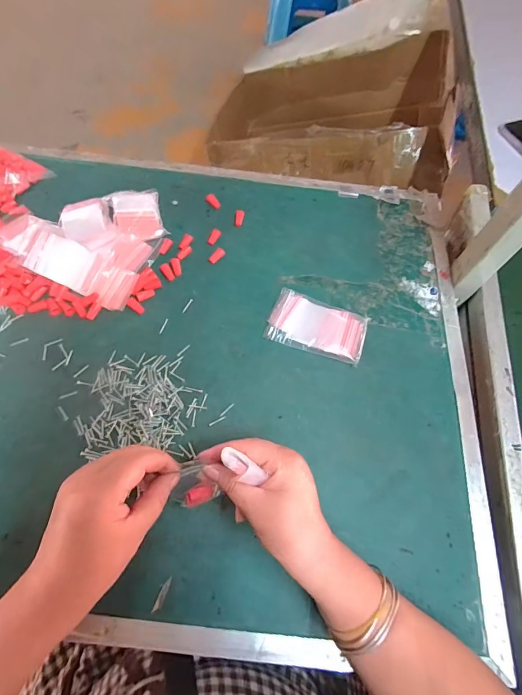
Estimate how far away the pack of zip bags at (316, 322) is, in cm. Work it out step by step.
Edge pixels: (271, 312), (364, 343)
Actual span: about 12.0 cm
Apparent span = sqrt((364 - 271)^2 + (343 - 312)^2) = 98 px
Focal length: about 370 px
Distance = focal length * actual span / apparent span = 370 * 12.0 / 98 = 45.3 cm
